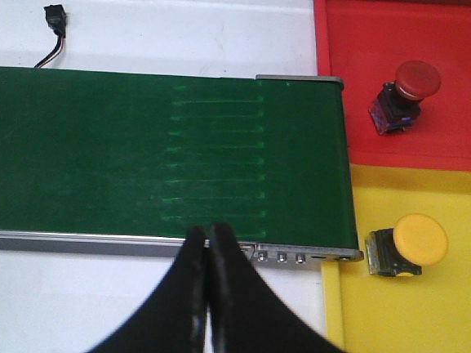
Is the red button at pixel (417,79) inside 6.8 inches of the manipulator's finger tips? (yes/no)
no

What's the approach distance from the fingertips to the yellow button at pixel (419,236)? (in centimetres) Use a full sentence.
Counting only the direction the gripper points, the yellow button at pixel (419,236) is ahead of the jaw tips by 15.7 centimetres.

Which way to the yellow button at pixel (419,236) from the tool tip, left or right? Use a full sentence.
In this image, the yellow button at pixel (419,236) sits on the gripper's right.

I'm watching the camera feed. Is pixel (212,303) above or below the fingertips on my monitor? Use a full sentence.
In the picture, pixel (212,303) is below the fingertips.

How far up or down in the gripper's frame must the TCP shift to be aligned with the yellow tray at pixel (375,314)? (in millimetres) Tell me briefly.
Move 181 millimetres down.

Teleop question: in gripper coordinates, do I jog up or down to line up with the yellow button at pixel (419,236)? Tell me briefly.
Shift down.

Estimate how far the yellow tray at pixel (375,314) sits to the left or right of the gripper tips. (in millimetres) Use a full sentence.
Centering the tool tip on the yellow tray at pixel (375,314) calls for a sideways translation of 138 millimetres to the right.

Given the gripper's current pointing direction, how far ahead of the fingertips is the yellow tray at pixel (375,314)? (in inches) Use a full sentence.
Only counting the approach direction, the yellow tray at pixel (375,314) is forward of the fingertip plane by 6.9 inches.

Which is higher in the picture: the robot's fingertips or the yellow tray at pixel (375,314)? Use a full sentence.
In the picture, the robot's fingertips appear higher than the yellow tray at pixel (375,314).

